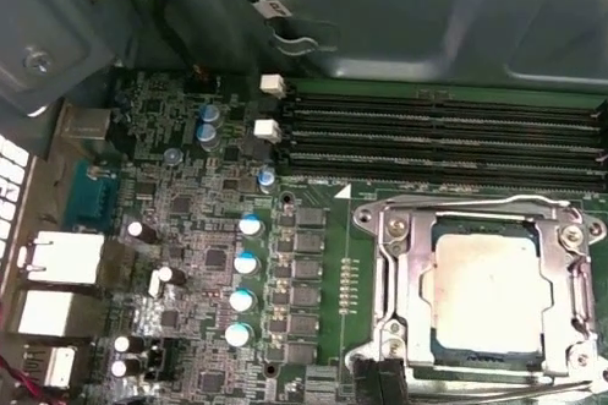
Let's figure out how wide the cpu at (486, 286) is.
50 mm.
